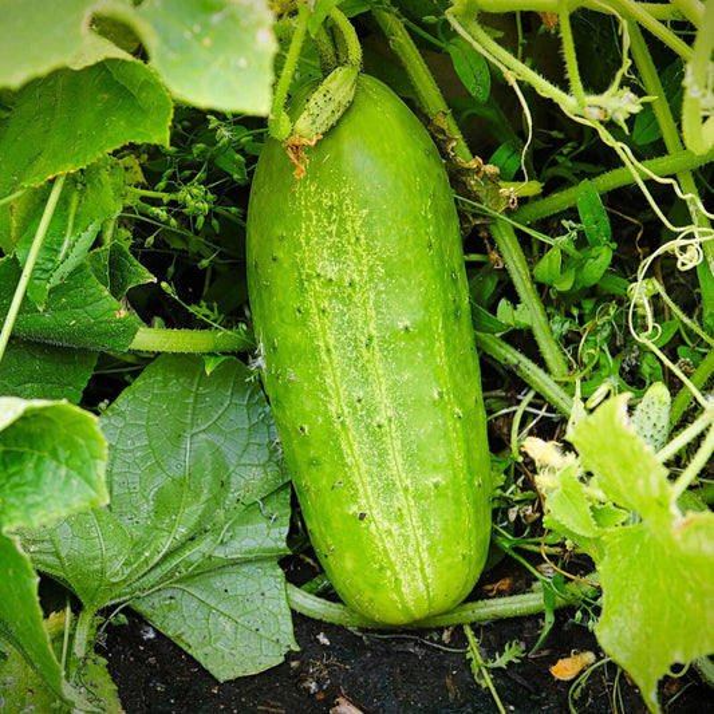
Any idea how wide the large green leaf near (x=186, y=516) is, in millimeters?
Answer:
110 millimetres.
Tell me if the cucumber near (x=375, y=361) is wider than 40 millimetres. Yes or no?
Answer:
Yes.
longest dimension the cucumber near (x=375, y=361)
[millimeters]
Answer:
208 millimetres.
Tell me the distance between the camera and the cucumber near (x=375, y=361). [millimeters]
Answer:
551 millimetres.
